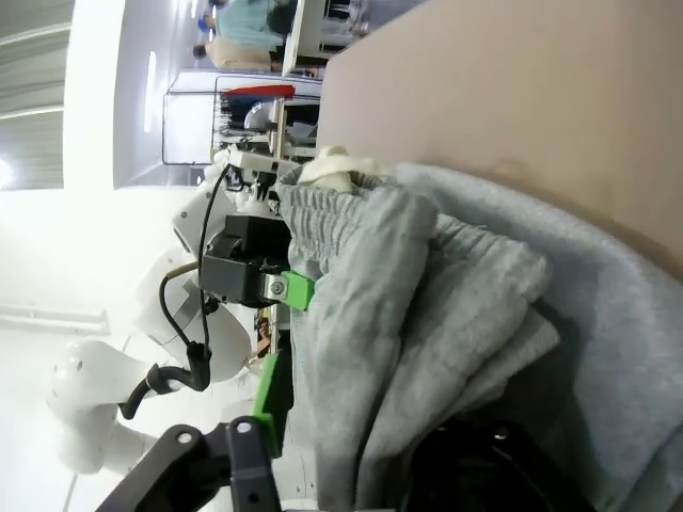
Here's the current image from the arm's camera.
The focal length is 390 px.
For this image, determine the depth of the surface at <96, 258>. 12.4 ft
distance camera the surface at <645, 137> 0.3 ft
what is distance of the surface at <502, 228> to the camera 0.5 ft
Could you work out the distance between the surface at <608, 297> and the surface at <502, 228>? 0.2 ft
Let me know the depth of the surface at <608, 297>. 0.3 ft
